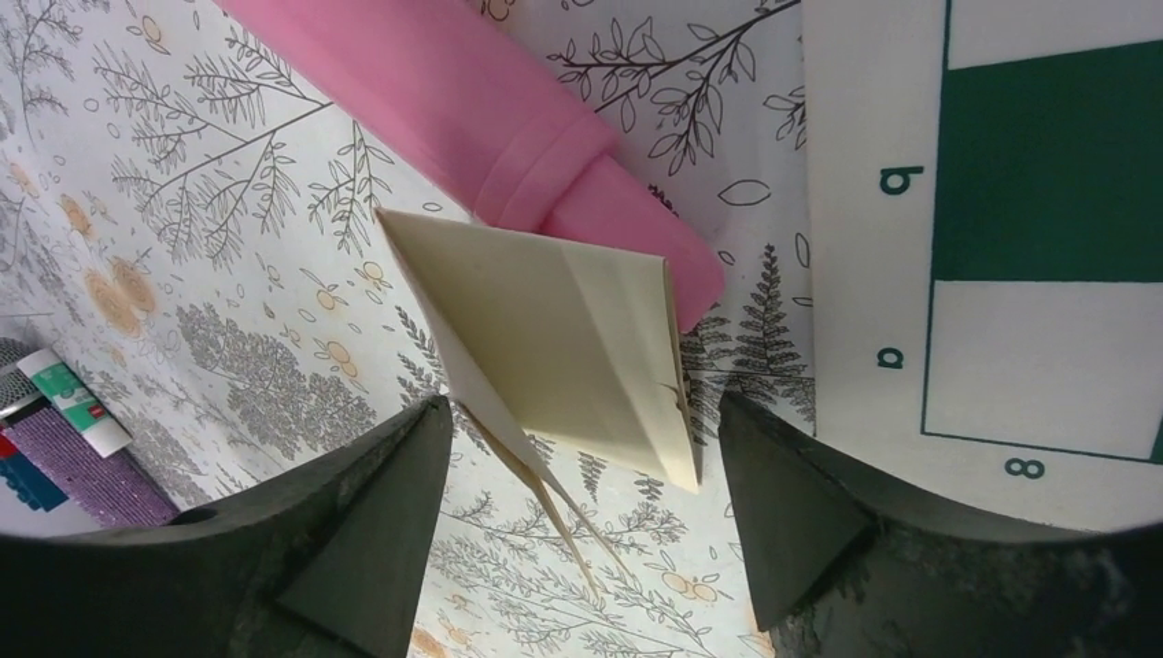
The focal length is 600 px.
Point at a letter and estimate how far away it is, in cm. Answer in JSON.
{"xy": [576, 344], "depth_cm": 12.8}
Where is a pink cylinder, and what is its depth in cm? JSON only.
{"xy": [466, 96], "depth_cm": 10.7}
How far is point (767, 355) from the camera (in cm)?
13.8
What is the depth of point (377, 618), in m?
0.097
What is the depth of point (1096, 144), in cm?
9.0
